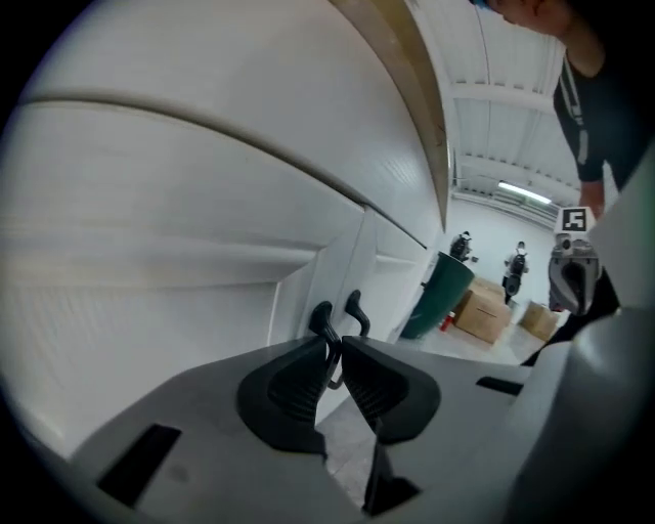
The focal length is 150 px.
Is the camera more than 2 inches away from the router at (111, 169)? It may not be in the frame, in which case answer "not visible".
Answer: not visible
